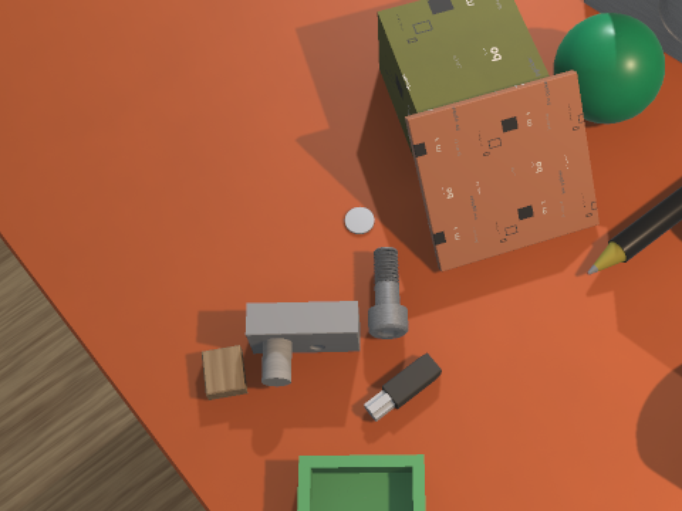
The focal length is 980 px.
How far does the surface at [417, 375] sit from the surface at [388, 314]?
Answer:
roughly 41 mm
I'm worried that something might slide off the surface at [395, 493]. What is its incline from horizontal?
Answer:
roughly 0°
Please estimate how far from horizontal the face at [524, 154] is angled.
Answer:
roughly 46°
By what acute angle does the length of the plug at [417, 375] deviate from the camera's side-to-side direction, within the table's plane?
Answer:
roughly 37°
